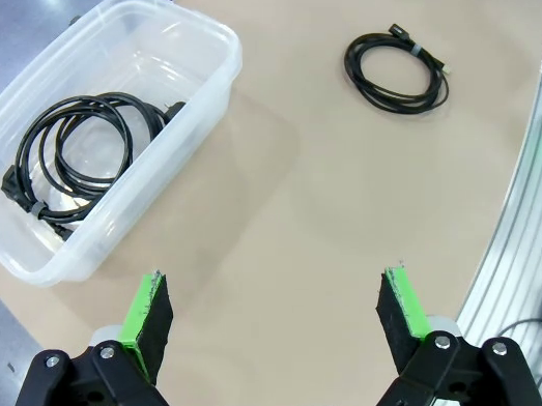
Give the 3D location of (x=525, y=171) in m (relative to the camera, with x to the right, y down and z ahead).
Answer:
(0.524, -0.068, 0.648)

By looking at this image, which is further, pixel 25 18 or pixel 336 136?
pixel 25 18

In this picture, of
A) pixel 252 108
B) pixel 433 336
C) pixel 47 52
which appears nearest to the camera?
pixel 433 336

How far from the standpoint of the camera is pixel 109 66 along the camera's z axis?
459mm

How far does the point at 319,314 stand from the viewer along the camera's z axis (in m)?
0.394

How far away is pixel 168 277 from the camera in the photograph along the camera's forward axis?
39.8 cm

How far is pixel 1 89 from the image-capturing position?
1.541 meters

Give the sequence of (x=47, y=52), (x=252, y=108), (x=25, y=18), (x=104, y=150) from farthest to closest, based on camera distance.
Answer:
(x=25, y=18) → (x=252, y=108) → (x=104, y=150) → (x=47, y=52)

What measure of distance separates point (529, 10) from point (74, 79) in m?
0.914

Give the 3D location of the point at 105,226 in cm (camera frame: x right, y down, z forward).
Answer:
(-15.2, 2.1, 32.2)

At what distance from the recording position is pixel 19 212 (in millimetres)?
391

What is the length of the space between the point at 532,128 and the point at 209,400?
2.690 feet

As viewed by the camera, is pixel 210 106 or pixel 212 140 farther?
pixel 212 140

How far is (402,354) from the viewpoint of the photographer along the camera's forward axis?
0.109 metres

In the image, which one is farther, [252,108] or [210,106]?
[252,108]

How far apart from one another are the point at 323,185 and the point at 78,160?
1.010ft

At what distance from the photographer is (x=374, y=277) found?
0.412 m

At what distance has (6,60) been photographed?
63.26 inches

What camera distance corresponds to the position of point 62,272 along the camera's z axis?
11.62 inches

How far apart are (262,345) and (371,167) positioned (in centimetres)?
25.1

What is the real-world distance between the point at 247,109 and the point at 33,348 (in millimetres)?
1289

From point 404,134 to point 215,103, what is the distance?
0.255 m

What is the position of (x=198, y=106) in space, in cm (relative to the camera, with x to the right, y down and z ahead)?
(-7.0, -9.4, 35.2)
